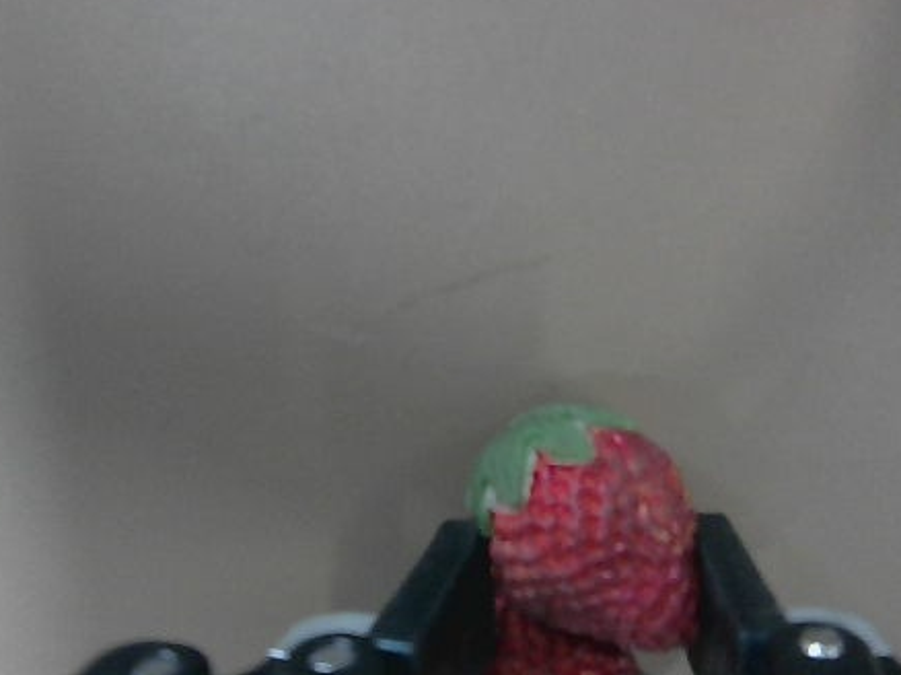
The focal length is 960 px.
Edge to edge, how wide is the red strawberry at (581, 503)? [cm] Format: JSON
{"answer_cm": 3.0}
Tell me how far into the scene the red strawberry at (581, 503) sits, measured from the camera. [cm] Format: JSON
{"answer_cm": 13.0}
